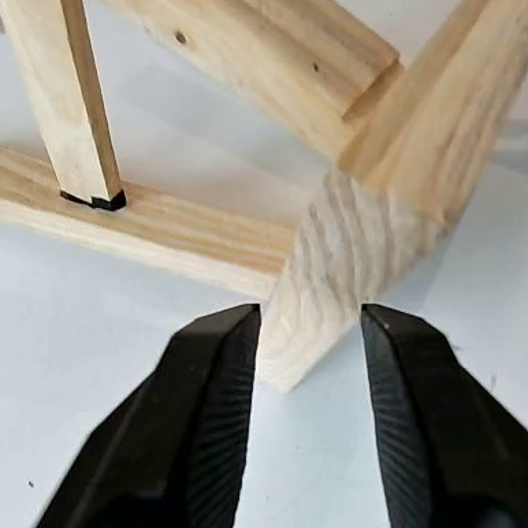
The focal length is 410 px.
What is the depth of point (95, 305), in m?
0.193
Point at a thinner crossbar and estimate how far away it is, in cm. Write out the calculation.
Pixel: (66, 81)
Edge pixels: (26, 87), (96, 64)
Size in pixels = √((96 − 26)² + (87 − 64)²) = 74 px
Physical size ≈ 2.9 cm
Depth = focal length × physical size / size in pixels = 410 × 2.9 / 74 = 16.1 cm
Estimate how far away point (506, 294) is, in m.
0.229
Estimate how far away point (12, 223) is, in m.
0.207
